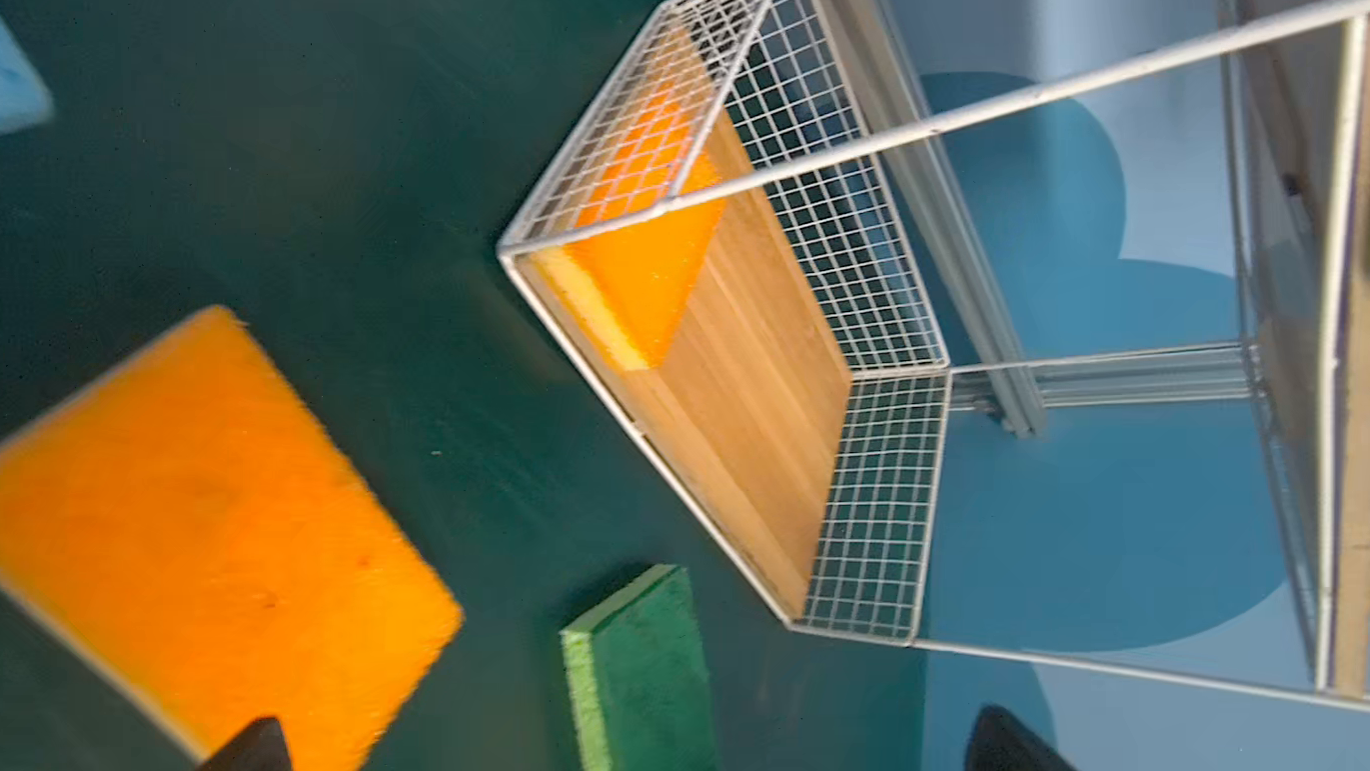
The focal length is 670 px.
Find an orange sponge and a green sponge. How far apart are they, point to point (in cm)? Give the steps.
Orange sponge: at (172, 518), depth ≈ 15.8 cm
Green sponge: at (633, 643), depth ≈ 28.1 cm
Gap in the image plane ≈ 13.6 cm
Depth gap = 28.1 - 15.8 = 12.3 cm
Distance = √(gap in the image plane² + depth gap²) = √(13.6² + 12.3²) = 18.3 cm
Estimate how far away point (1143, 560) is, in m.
0.59
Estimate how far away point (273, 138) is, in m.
0.20
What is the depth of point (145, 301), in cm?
17.4
